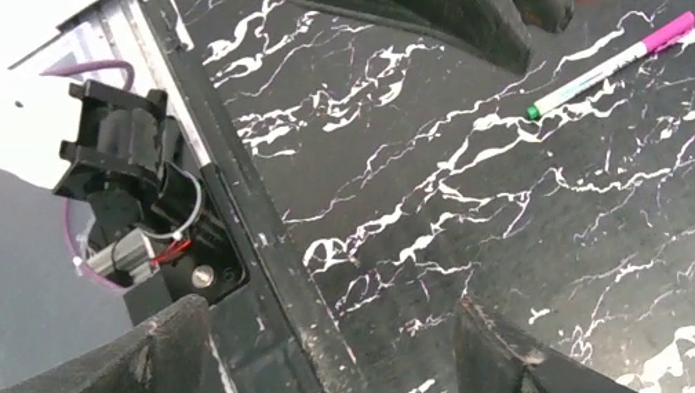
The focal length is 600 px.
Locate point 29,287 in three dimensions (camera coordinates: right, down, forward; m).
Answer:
(-0.302, 0.087, 0.565)

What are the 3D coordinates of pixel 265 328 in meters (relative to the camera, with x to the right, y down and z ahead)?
(-0.066, 0.106, 0.474)

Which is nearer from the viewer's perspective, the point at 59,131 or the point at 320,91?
the point at 59,131

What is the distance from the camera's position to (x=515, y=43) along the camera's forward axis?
0.514ft

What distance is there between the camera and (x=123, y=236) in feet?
1.763

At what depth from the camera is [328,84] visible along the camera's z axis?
54.7cm

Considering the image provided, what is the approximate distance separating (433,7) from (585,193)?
312 mm

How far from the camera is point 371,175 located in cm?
49.7

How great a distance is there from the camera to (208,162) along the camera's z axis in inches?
21.93

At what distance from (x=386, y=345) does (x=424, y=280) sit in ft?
0.183

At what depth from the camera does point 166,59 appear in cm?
62.7

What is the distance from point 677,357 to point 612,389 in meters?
0.347

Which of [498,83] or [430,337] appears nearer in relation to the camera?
[430,337]

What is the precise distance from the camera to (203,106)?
0.586m

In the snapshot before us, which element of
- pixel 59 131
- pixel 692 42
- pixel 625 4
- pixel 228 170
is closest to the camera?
pixel 59 131

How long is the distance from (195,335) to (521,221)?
1.138 feet

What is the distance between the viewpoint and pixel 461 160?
47.6 centimetres

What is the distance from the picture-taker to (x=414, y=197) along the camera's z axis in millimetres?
476

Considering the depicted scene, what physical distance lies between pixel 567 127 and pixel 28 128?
0.381 meters

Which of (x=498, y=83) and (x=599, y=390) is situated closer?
(x=599, y=390)

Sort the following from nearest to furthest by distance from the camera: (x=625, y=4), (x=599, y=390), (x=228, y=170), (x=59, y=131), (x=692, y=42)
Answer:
(x=599, y=390) → (x=59, y=131) → (x=692, y=42) → (x=625, y=4) → (x=228, y=170)

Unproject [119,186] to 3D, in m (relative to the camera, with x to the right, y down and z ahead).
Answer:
(-0.161, -0.006, 0.425)

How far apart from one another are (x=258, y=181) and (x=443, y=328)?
0.690ft
